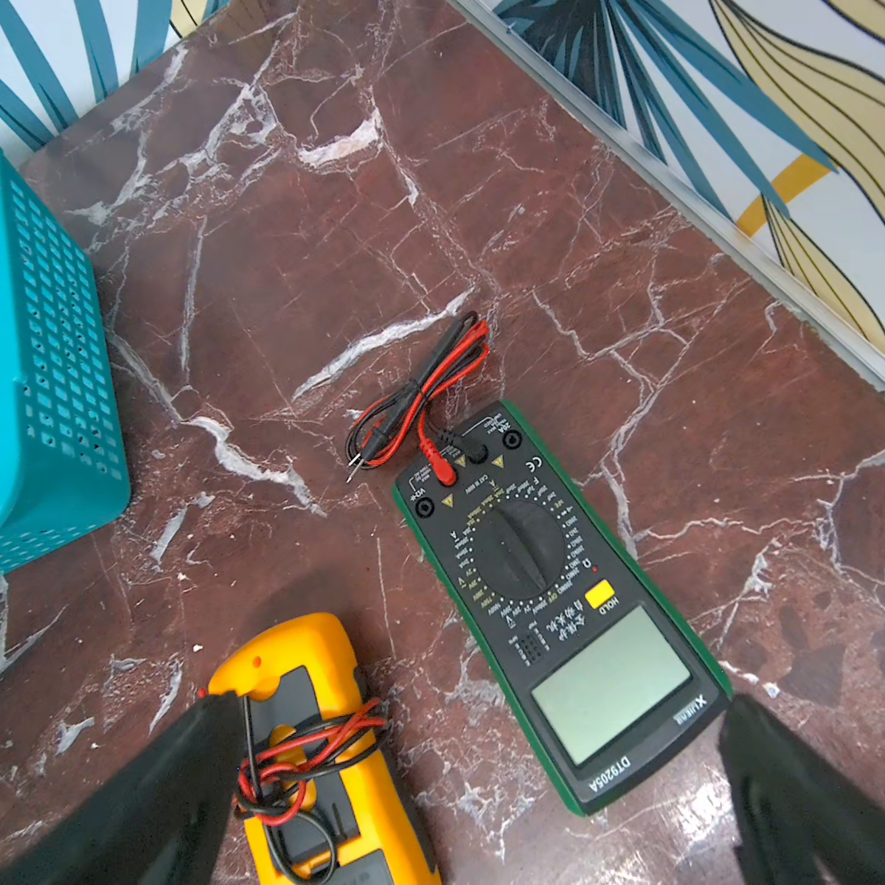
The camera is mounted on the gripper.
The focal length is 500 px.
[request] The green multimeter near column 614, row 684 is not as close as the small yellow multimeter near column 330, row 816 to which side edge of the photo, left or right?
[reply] left
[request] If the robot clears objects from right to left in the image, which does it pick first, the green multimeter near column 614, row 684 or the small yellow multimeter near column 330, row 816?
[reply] the green multimeter
